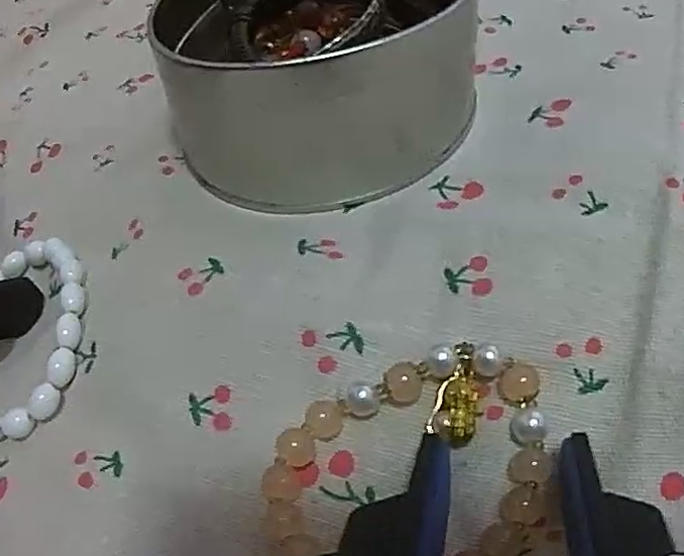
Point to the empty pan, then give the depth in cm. Can't see any empty pan.
How far back from the lens is the point at (363, 522), in cm? Leave out the unit. 8.9
Estimate the true distance between the point at (206, 230) and the gold charm at (459, 401). Give it in cm. Leave out the unit. 8.5
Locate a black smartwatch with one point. No black smartwatch in this image.
